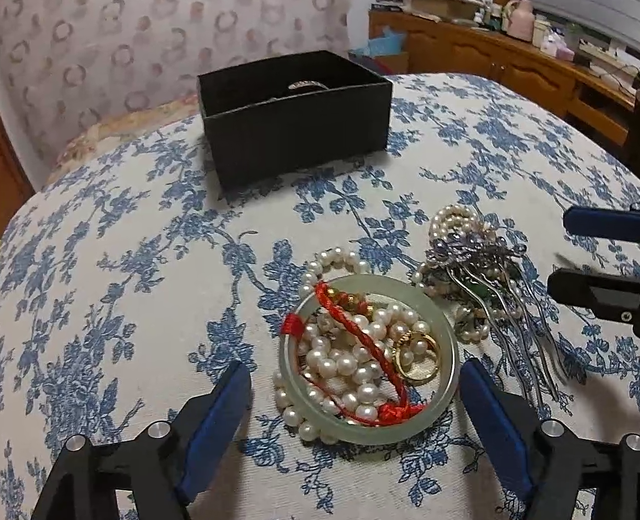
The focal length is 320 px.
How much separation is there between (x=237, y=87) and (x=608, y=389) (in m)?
0.355

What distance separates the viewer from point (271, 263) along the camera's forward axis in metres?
0.167

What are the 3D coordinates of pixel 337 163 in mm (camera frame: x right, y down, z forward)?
(12, -70, 226)

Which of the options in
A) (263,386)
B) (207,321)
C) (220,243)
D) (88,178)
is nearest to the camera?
(263,386)

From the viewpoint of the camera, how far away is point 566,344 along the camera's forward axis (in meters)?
0.120

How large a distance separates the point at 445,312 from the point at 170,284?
0.467 feet

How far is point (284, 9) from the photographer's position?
154.9 centimetres

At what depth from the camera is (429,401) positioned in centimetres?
11.3

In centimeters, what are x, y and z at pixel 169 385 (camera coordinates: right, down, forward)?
(-6.8, 5.4, 12.5)

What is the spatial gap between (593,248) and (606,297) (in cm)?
10.3

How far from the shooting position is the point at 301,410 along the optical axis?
106 mm

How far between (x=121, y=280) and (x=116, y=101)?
79.39 inches

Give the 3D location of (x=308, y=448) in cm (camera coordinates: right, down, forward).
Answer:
(-0.6, 7.0, 10.6)

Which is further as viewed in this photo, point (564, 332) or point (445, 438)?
point (564, 332)

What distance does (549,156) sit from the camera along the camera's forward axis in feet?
0.776

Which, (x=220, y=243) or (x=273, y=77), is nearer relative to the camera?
(x=220, y=243)

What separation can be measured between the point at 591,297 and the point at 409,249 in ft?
0.318

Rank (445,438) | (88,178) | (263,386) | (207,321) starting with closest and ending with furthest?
(445,438)
(263,386)
(207,321)
(88,178)

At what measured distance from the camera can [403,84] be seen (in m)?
0.346

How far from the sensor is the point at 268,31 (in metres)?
1.633

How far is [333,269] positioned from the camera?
162mm

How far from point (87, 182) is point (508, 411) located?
1.204 feet

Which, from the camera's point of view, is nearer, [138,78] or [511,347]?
[511,347]
